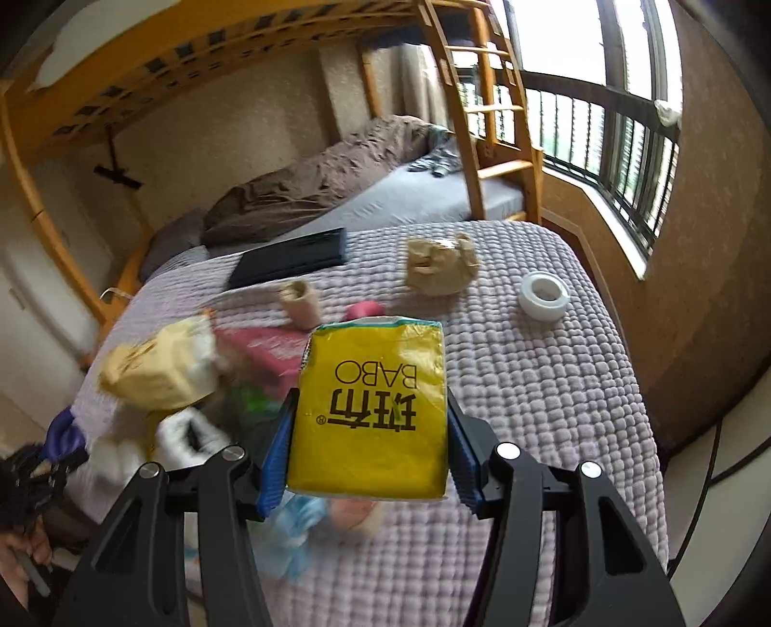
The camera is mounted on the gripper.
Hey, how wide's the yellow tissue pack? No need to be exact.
5 cm
